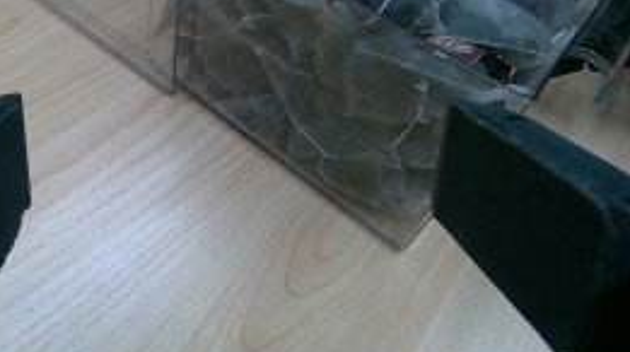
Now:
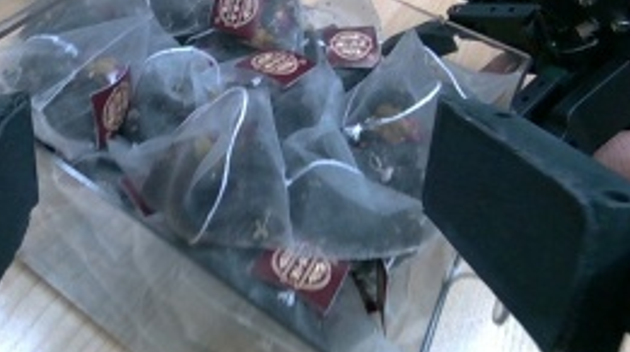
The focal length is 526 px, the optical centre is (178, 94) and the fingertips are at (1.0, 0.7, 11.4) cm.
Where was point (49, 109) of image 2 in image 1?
out of view
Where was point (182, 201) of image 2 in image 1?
out of view
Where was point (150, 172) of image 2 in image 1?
out of view
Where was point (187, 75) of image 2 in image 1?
out of view
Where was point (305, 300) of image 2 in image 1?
[453, 58]
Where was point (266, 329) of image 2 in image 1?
[426, 69]
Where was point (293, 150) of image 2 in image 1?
out of view
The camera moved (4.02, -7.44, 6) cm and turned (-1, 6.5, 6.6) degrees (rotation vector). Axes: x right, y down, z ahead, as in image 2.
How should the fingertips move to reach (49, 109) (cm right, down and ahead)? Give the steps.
Match in image 1: out of view, so can't triangulate
Estimated depth ≈ 14.8 cm
Right of the camera = (x - centre x) × depth / focal length = (49 - 178) × 14.8 / 526 = -3.6 cm
Down from the camera = (y - centre y) × depth / focal length = (109 - 94) × 14.8 / 526 = 0.4 cm
From the fingertips = (right, down, depth) - fingertips = (-3.6, 0.4, 14.8) - (1.0, 0.7, 11.4) = (-4.6, -0.3, 3.4) cm
Would the fingertips close on that exact spot? no
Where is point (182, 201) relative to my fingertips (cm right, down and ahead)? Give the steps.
Match in image 1: out of view, so can't triangulate
Estimated depth ≈ 13.4 cm
Right of the camera = (x - centre x) × depth / focal length = (182 - 178) × 13.4 / 526 = 0.1 cm
Down from the camera = (y - centre y) × depth / focal length = (201 - 94) × 13.4 / 526 = 2.7 cm
From the fingertips = (right, down, depth) - fingertips = (0.1, 2.7, 13.4) - (1.0, 0.7, 11.4) = (-0.9, 2.0, 2.0) cm
Would the fingertips close on that exact spot? no
